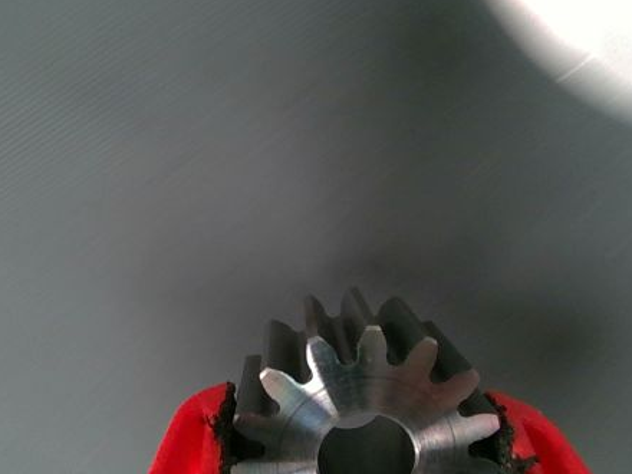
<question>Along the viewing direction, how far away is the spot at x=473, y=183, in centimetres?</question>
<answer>12.5 cm</answer>
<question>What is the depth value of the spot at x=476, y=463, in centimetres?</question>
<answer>8.3 cm</answer>
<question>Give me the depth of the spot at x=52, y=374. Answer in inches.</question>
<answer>5.4 in</answer>
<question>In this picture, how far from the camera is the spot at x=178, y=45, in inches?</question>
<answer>4.7 in</answer>
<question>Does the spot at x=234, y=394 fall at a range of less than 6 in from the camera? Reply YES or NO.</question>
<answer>YES</answer>
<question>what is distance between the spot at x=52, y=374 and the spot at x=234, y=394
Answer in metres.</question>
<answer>0.071 m</answer>
